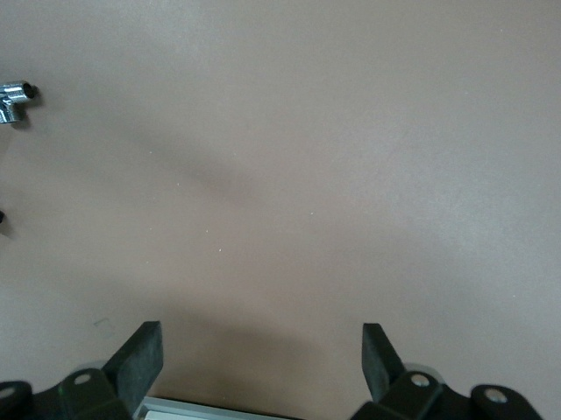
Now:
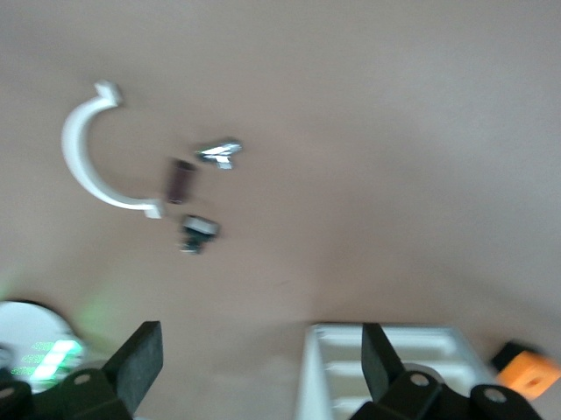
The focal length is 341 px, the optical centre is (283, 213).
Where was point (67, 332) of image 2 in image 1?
out of view
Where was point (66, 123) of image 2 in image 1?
out of view
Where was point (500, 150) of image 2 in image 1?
[413, 153]
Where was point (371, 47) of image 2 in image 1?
out of view
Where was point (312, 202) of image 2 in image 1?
[143, 197]
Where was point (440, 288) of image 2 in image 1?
[337, 362]
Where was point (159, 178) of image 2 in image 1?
out of view
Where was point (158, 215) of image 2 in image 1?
out of view
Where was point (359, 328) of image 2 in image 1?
[214, 412]
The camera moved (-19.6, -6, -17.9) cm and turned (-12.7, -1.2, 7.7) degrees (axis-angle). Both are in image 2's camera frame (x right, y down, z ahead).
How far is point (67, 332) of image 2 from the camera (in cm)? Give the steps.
In image 1: out of view, so can't triangulate
Estimated depth: about 63.8 cm
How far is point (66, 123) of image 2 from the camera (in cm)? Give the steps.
In image 1: out of view, so can't triangulate
Estimated depth: about 47.3 cm
